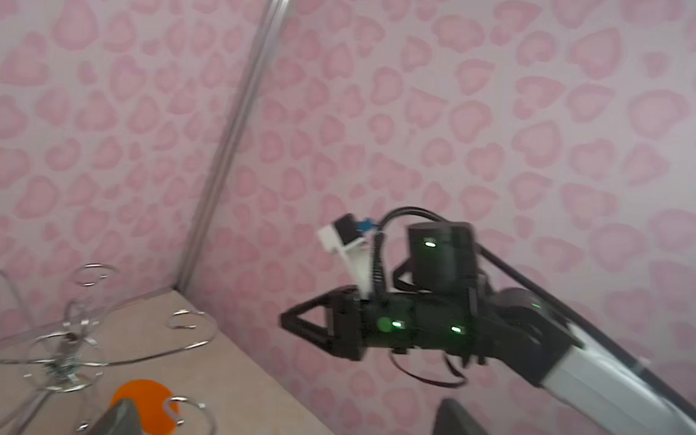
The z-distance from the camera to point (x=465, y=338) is 44.4 cm.
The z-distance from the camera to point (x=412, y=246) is 45.1 cm.
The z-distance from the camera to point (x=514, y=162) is 76.3 cm.
